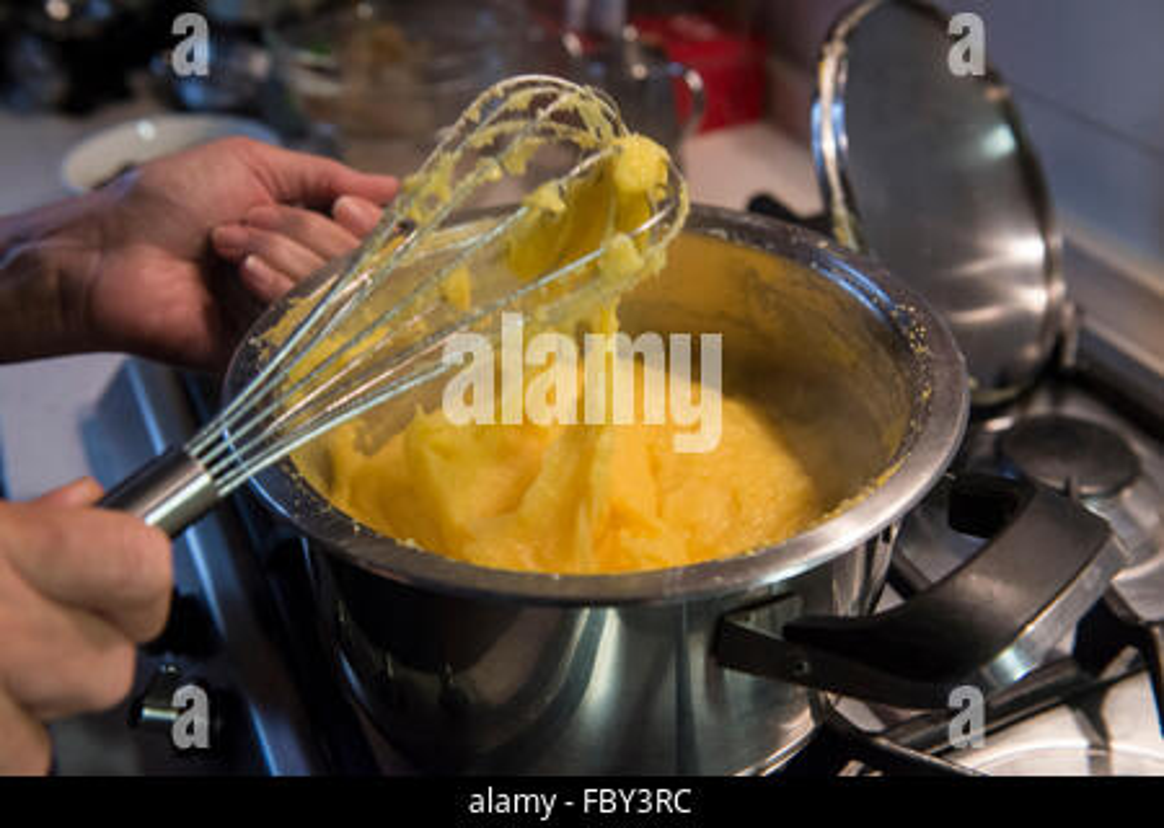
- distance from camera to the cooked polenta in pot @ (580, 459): 55.9 centimeters
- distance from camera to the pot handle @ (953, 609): 45.1 centimeters
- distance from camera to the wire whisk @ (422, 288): 51.6 centimeters
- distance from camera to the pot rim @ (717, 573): 44.7 centimeters
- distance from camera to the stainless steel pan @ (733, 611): 45.5 centimeters
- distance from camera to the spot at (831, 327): 59.0 centimeters
